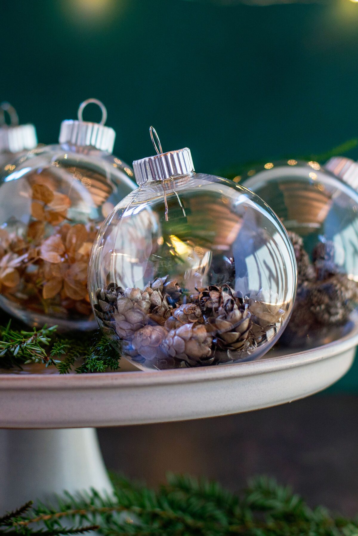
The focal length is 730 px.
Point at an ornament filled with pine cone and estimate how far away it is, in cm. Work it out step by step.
Pixel: (189, 268)
Edges: (151, 127), (232, 363)
Size in the image = √((232 - 151)² + (363 - 127)²) = 250 px
True size ≈ 10.1 cm
Depth = focal length × true size / size in the image = 730 × 10.1 / 250 = 29.5 cm
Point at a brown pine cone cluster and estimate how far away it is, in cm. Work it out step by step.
Pixel: (186, 324)
Edges: (98, 317), (278, 327)
Size in the image = √((278 - 98)² + (327 - 317)²) = 180 px
True size ≈ 7.0 cm
Depth = focal length × true size / size in the image = 730 × 7.0 / 180 = 28.4 cm
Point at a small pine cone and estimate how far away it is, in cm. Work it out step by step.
Pixel: (230, 326)
Edges: (226, 349), (233, 298)
Size in the image = √((233 - 226)² + (349 - 298)²) = 51 px
True size ≈ 2.0 cm
Depth = focal length × true size / size in the image = 730 × 2.0 / 51 = 28.6 cm
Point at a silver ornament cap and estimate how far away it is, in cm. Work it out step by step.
Pixel: (163, 163)
Edges: (133, 169), (191, 157)
Size in the image = √((191 - 133)² + (169 - 157)²) = 59 px
True size ≈ 2.4 cm
Depth = focal length × true size / size in the image = 730 × 2.4 / 59 = 29.7 cm
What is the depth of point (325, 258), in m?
0.368
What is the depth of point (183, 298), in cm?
28.8
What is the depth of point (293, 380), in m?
0.286
